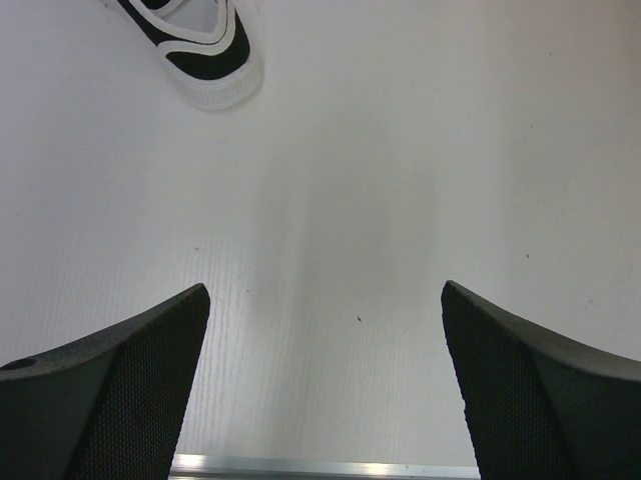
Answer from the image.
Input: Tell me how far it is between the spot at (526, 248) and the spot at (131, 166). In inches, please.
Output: 15.3 in
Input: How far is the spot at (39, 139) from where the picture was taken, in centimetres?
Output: 34.3 cm
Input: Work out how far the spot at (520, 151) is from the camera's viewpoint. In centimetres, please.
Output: 40.6 cm
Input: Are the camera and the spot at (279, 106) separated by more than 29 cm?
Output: yes
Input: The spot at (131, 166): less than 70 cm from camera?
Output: yes
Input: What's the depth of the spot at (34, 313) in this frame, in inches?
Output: 13.0 in
